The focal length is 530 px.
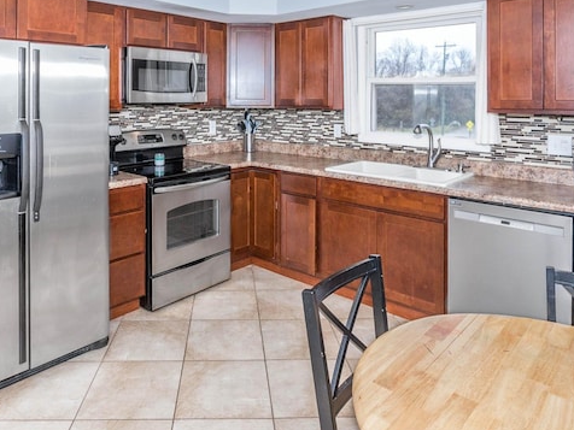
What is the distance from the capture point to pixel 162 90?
384 cm

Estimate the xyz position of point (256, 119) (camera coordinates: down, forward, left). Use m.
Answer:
(-0.90, 4.94, 0.29)

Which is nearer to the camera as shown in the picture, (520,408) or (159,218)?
(520,408)

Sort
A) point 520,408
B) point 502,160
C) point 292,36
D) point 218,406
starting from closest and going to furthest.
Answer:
point 520,408 < point 218,406 < point 502,160 < point 292,36

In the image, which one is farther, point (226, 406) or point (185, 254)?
point (185, 254)

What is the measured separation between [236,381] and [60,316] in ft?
3.22

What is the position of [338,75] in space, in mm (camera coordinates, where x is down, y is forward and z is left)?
(-1099, 4095, -403)

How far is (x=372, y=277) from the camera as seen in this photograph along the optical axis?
5.68ft

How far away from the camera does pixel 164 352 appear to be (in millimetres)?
3001

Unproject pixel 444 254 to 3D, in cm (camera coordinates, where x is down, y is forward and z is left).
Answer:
(24, 315, -94)

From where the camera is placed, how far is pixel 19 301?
2613 millimetres

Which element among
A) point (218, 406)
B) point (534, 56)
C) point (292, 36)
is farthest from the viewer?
point (292, 36)

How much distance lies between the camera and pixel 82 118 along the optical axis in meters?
2.71

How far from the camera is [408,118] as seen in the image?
4028 millimetres

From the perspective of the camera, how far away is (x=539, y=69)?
290 cm

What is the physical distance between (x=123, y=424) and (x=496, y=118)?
2.81m

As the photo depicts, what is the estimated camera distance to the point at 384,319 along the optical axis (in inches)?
69.9

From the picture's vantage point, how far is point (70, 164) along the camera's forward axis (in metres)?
2.70

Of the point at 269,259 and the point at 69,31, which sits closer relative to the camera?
the point at 69,31

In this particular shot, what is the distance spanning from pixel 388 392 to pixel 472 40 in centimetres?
303

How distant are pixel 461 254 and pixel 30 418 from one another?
91.9 inches

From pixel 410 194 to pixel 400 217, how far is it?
17 cm

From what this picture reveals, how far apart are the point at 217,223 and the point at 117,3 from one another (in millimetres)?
1654
